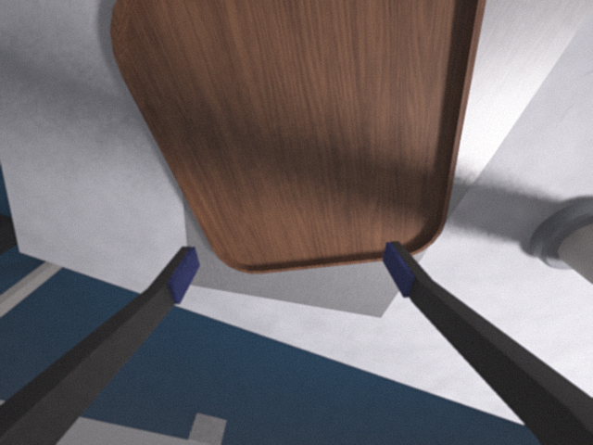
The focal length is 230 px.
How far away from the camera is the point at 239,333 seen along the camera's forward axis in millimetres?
1651

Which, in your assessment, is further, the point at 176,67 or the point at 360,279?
the point at 360,279

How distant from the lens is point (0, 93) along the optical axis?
226 millimetres

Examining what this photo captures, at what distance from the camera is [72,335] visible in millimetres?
1797

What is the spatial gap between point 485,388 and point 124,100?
80.7cm

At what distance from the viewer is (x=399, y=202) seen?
10.40 inches

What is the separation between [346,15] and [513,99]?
164 mm

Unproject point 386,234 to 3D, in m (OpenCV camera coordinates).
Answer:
(0.112, 0.014, 0.290)

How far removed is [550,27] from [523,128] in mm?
75

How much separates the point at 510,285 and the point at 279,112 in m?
0.39

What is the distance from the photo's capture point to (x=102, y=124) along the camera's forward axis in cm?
23.7

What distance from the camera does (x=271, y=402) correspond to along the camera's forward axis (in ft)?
7.65

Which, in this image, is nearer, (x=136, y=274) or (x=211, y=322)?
(x=136, y=274)

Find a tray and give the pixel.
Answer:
(305,119)

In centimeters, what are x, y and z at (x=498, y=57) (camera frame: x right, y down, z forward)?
(16.4, -13.4, 18.9)

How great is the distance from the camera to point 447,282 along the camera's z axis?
0.34 metres

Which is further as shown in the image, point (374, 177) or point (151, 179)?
point (151, 179)

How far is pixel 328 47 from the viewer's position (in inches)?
7.46
